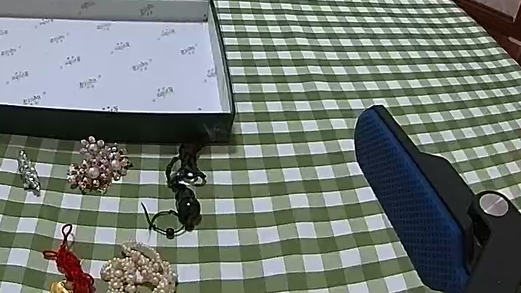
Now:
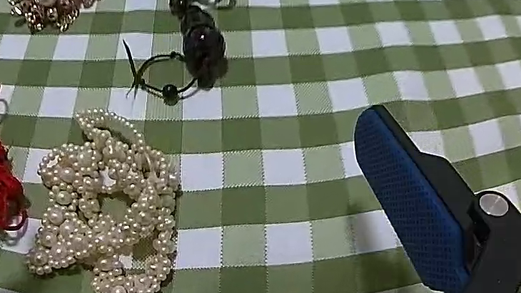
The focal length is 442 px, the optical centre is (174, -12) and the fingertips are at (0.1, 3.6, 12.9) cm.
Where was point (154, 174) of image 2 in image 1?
[166, 273]
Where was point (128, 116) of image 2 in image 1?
[148, 244]
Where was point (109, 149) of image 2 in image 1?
[140, 260]
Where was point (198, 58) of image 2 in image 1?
[185, 215]
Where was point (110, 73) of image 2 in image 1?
[134, 220]
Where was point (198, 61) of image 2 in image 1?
[185, 217]
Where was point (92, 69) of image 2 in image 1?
[123, 218]
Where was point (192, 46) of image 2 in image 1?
[182, 208]
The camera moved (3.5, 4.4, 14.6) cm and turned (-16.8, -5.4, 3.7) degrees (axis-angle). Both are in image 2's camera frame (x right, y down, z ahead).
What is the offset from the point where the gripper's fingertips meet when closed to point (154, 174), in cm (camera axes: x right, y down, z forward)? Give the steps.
Same point in image 1: (166, 273)
Lens distortion: large, but it mostly cancels out here
With the camera's turn undone = (166, 273) rotated by (16.8, 5.4, -3.7) degrees = (219, 114)
Parallax in x = 219 - 154 = 65 px
Pixels from centre = 219 - 174 = 45 px
Depth = (focal length * move right - pixels from centre * move ahead) / parallax = (442 * 3.5 - 45 * 14.6) / 65 = (1547 - 657) / 65 = 890 / 65 = 13.7 cm
Right of the camera ~ -0.7 cm
Down from the camera ~ 6.2 cm
Offset = (right, down, depth) - fingertips = (-0.7, 6.2, 13.7) - (0.1, 3.6, 12.9) = (-0.8, 2.6, 0.8) cm
Is that point where the fingertips would close? no
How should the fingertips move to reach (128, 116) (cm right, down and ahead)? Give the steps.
Same point in image 1: (148, 244)
Lens distortion: large, but it mostly cancels out here
With the camera's turn undone = (148, 244) rotated by (16.8, 5.4, -3.7) degrees = (201, 92)
Parallax in x = 201 - 128 = 73 px
Pixels from centre = 201 - 174 = 27 px
Depth = (focal length * move right - pixels from centre * move ahead) / parallax = (442 * 3.5 - 27 * 14.6) / 73 = (1547 - 394.2) / 73 = 1152.8 / 73 = 15.8 cm
Right of the camera = (x - centre x) * depth / focal length = (128 - 174) * 15.8 / 442 = -1.6 cm
Down from the camera = (y - centre y) * depth / focal length = (116 - (-12)) * 15.8 / 442 = 4.6 cm
Offset = (right, down, depth) - fingertips = (-1.6, 4.6, 15.8) - (0.1, 3.6, 12.9) = (-1.7, 1.0, 2.9) cm
Is that point where the fingertips would close? no
